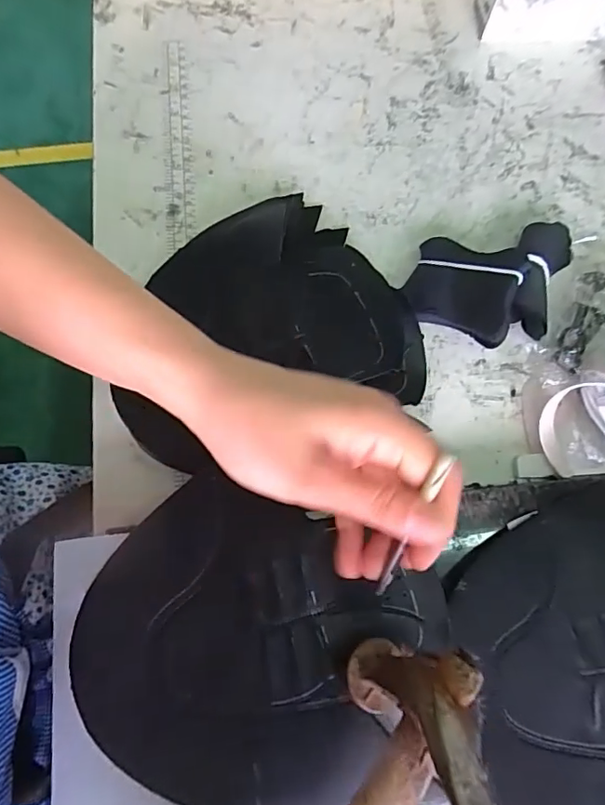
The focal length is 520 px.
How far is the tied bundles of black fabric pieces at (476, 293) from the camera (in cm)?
36.5
